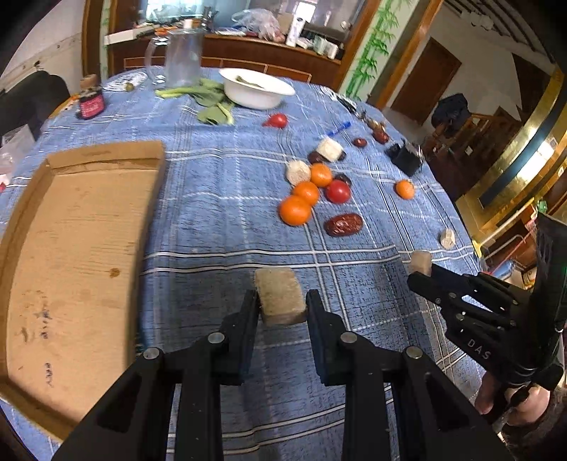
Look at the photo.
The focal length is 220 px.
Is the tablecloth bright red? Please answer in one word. No
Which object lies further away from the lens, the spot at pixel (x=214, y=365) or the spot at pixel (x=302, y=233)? It would be the spot at pixel (x=302, y=233).
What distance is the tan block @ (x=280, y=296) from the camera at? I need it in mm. That's 105 mm.
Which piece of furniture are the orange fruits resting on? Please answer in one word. Table
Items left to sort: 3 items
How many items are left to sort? 3 items
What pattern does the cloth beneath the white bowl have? A plaid pattern
